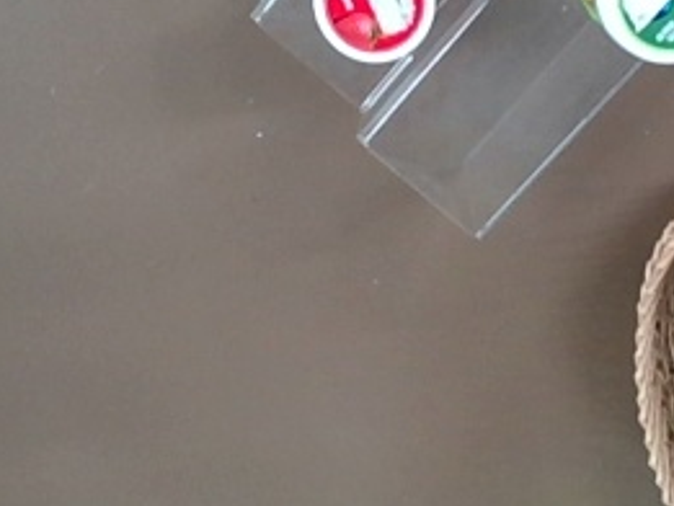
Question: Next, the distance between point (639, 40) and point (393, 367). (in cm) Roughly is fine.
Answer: Approx. 34 centimetres

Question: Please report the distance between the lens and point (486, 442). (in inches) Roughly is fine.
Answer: Approx. 27 inches

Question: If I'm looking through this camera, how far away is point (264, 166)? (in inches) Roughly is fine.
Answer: Approx. 25 inches

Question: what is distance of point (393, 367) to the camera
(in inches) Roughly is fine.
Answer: Approx. 27 inches

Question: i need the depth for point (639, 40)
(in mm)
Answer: Approx. 399 millimetres

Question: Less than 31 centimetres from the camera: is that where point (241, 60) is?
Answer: No

